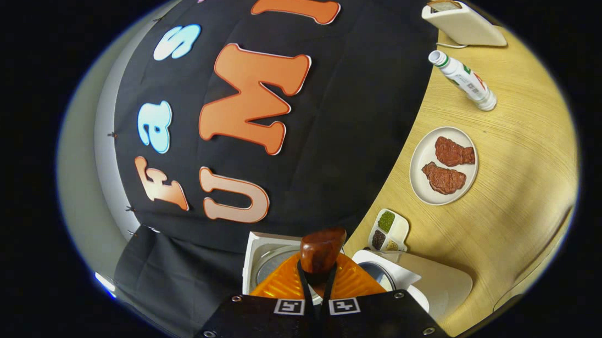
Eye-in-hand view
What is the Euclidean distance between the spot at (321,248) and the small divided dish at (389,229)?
~0.462 m
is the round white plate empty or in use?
in use, food on it
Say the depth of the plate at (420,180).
~0.386 m
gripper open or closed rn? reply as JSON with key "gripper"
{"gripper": "closed"}
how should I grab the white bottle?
Grip it around the middle of the body and keep it upright so nothing spills.
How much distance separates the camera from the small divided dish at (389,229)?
~0.451 m
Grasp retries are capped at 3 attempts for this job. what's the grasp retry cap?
The cap is 3 attempts.
